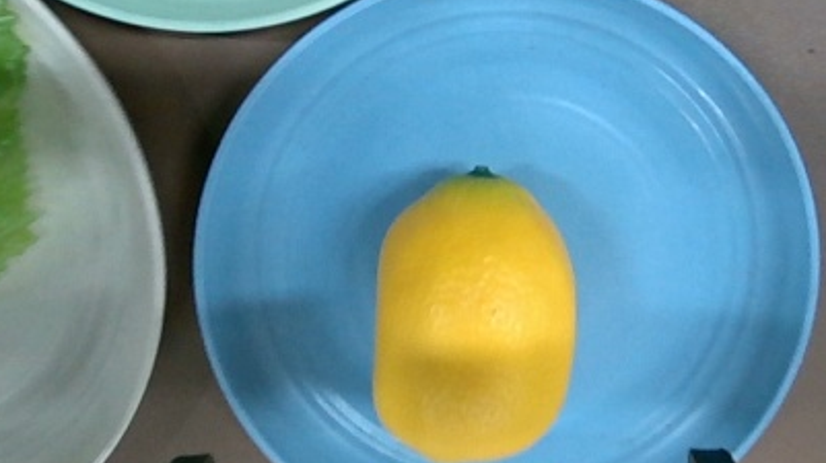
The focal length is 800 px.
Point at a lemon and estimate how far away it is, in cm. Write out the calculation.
Location: (474, 270)
Edges: (378, 312), (575, 320)
Size in the image = sqrt((575 - 378)^2 + (320 - 312)^2) = 197 px
Physical size: about 5.5 cm
Distance = focal length * physical size / size in the image = 800 * 5.5 / 197 = 22.3 cm
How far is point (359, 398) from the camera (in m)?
0.270
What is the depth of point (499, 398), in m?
0.219
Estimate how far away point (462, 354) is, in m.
0.215
